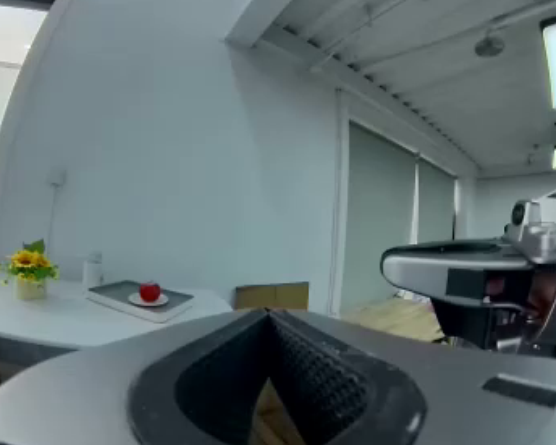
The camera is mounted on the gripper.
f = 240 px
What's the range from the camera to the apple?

About 2.8 ft.

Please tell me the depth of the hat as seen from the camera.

I don't see any hat in this image.

